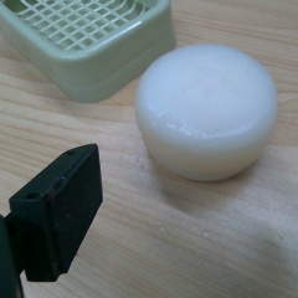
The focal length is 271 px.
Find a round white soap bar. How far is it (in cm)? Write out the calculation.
Pixel: (206, 111)
Edges: (135, 112), (276, 112)
Apparent span = 276 - 135 = 141 px
Real span ≈ 6.1 cm
Distance = focal length × real span / apparent span = 271 × 6.1 / 141 = 11.7 cm
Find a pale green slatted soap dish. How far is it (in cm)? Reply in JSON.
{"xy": [86, 37], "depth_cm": 17.3}
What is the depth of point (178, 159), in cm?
11.5
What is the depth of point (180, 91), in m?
0.116
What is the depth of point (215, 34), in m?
0.194
